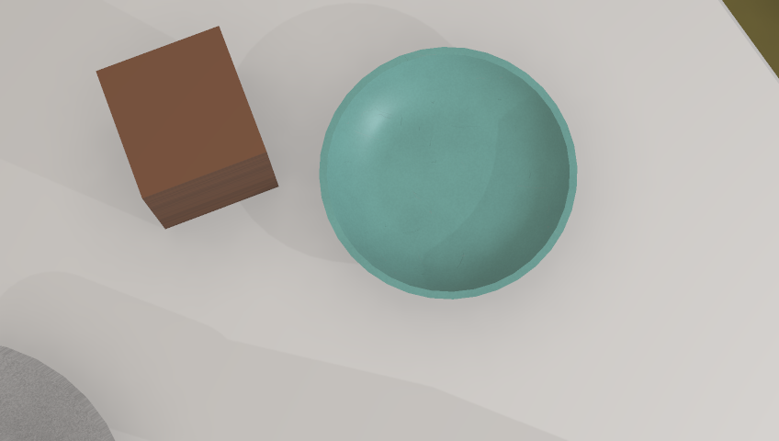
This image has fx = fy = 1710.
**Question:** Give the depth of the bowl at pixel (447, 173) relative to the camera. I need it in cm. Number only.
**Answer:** 69.0

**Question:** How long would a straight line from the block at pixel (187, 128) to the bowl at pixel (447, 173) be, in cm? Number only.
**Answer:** 11.4

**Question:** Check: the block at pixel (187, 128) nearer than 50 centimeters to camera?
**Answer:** no

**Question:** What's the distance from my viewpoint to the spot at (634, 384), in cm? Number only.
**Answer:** 67.8

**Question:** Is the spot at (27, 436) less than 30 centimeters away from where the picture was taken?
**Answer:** no

